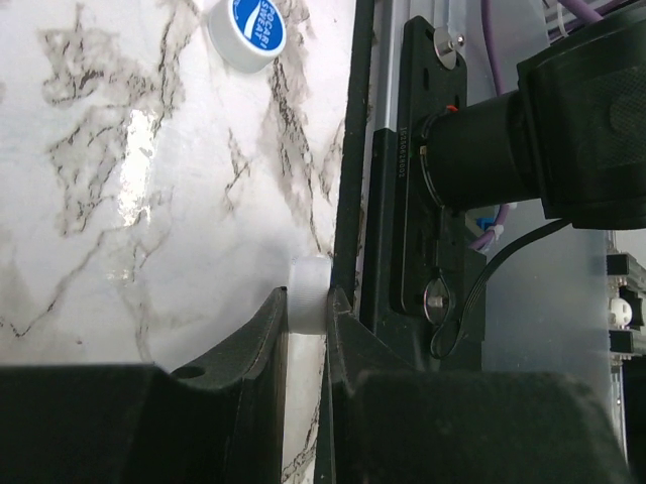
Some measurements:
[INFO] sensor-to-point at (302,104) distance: 0.195 m.
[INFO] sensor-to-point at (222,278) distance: 0.158 m.
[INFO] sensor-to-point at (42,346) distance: 0.115 m.
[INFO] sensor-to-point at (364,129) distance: 0.234 m.
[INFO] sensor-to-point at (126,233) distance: 0.134 m.
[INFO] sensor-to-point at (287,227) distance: 0.182 m.
